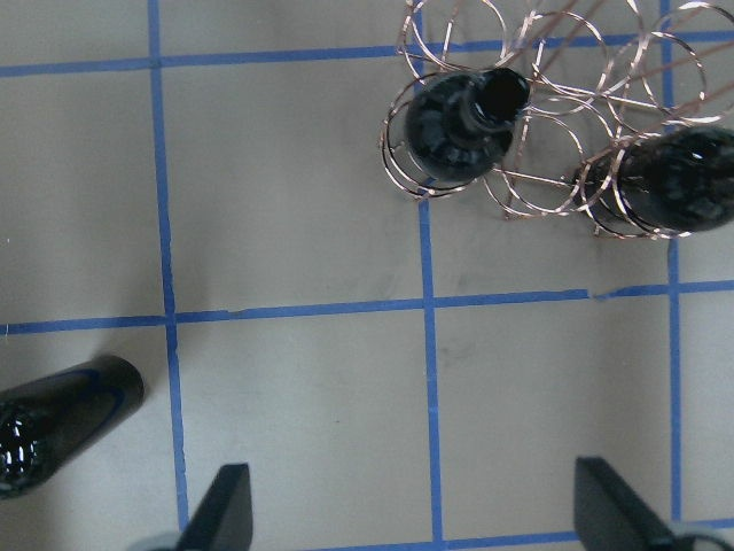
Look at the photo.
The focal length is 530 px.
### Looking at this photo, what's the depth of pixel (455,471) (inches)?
approx. 20.2 inches

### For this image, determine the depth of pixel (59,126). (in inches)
approx. 19.1 inches

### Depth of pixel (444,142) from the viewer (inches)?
approx. 12.6 inches

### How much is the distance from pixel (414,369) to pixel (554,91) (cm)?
approx. 29.3 centimeters

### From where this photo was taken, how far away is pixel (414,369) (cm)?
approx. 50.7 centimeters

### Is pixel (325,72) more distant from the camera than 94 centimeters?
no

